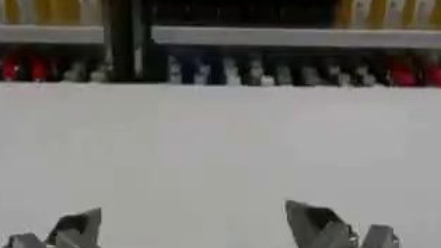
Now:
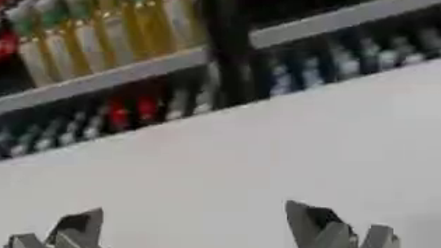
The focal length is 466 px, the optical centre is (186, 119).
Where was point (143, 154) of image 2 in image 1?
[2, 106]
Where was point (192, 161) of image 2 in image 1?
[43, 121]
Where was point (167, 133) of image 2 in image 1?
[32, 93]
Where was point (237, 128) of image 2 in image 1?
[94, 102]
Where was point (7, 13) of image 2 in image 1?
out of view
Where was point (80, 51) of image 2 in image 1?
out of view
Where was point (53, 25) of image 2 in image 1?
out of view
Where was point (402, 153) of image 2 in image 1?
[214, 152]
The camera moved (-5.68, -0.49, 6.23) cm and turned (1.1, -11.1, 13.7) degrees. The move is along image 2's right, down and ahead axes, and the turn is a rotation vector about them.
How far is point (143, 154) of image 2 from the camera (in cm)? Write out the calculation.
Match in image 1: (2, 106)
Lens distortion: small
With the camera's turn undone = (2, 106) rotated by (-1.1, 11.1, -13.7) degrees = (102, 147)
Parallax in x = 102 - 143 = -41 px
Pixels from centre = 102 - 186 = -84 px
Depth = (focal length × move right - pixels from centre × move ahead) / parallax = (466 × (-5.68) - (-84) × 6.23) / (-41) = (-2646.88 - (-523.32)) / (-41) = -2123.56 / (-41) = 51.8 cm
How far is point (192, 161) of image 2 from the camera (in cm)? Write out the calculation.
Match in image 1: (43, 121)
Lens distortion: small
With the camera's turn undone = (43, 121) rotated by (-1.1, 11.1, -13.7) degrees = (142, 152)
Parallax in x = 142 - 192 = -50 px
Pixels from centre = 142 - 186 = -44 px
Depth = (focal length × move right - pixels from centre × move ahead) / parallax = (466 × (-5.68) - (-44) × 6.23) / (-50) = (-2646.88 - (-274.12)) / (-50) = -2372.76 / (-50) = 47.5 cm
